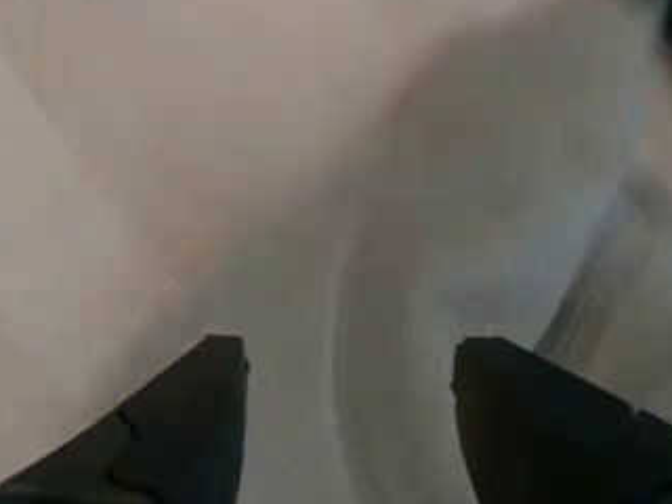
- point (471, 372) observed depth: 98 millimetres.
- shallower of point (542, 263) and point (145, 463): Point (145, 463).
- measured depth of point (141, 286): 194 millimetres.
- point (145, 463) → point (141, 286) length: 138 millimetres.
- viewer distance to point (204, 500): 73 millimetres.
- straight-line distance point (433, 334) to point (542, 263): 41 millimetres.
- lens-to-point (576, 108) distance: 214 millimetres.
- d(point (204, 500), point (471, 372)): 43 millimetres.
